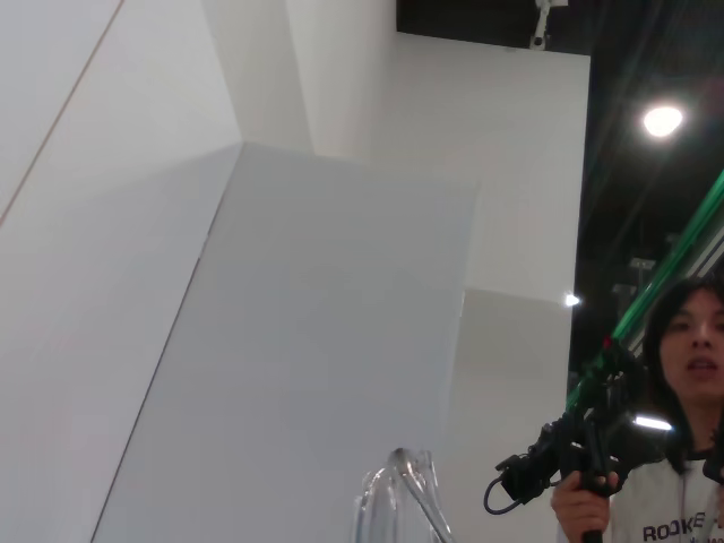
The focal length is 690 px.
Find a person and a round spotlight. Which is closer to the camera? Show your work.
Person: pixel (689, 375), depth ≈ 109.7 cm
Round spotlight: pixel (664, 118), depth ≈ 351.6 cm
Compare the depths: 109.7 < 351.6
Closer to the camera: person
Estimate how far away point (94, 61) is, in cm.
68.5
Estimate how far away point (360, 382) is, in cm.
93.1
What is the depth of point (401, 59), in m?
2.709
